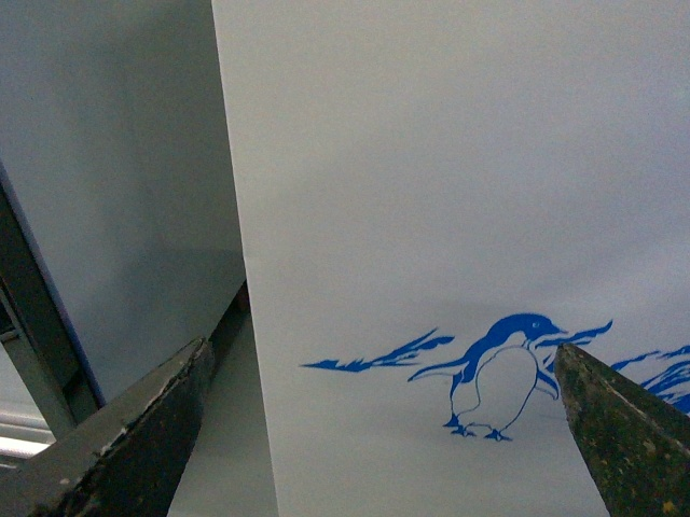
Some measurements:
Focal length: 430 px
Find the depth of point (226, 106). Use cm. Approx. 23.3 cm
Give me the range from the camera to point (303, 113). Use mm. Approx. 229 mm
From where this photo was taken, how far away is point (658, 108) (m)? Approx. 0.206 m
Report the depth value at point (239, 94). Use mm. Approx. 228 mm
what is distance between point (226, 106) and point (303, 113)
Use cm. Approx. 4.3 cm
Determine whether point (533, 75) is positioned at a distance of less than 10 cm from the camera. No
